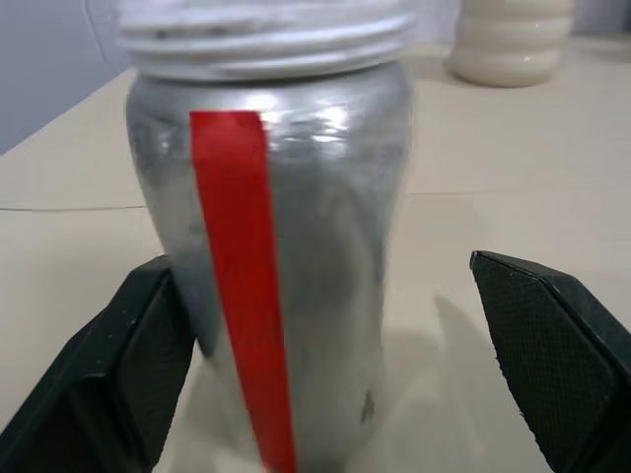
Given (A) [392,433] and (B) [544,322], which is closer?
(B) [544,322]

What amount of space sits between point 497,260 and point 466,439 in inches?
2.30

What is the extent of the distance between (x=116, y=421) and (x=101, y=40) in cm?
75.3

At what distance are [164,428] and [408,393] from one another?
0.083 m

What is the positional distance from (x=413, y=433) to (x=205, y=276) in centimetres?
8.7

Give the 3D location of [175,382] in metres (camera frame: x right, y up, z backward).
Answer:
(-0.027, -0.027, -0.073)

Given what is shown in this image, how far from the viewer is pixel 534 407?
74 mm

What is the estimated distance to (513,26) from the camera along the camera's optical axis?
355 millimetres

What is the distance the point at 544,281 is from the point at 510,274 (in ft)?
0.035

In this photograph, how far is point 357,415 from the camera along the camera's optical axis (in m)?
0.099

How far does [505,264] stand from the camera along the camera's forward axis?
8.7 cm

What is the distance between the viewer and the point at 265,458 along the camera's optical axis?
0.088 m

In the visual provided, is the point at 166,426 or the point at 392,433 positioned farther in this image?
the point at 392,433

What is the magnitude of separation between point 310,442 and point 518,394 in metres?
0.046

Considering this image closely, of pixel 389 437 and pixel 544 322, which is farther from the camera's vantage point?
pixel 389 437

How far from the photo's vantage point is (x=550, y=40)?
0.367 metres

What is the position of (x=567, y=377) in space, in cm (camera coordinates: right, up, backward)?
(4.3, -2.4, -6.5)

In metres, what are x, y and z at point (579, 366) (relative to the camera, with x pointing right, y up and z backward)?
(0.043, -0.021, -0.062)

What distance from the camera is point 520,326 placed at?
3.11 inches

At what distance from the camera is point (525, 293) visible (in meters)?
0.077

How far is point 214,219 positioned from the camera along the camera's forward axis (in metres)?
0.057
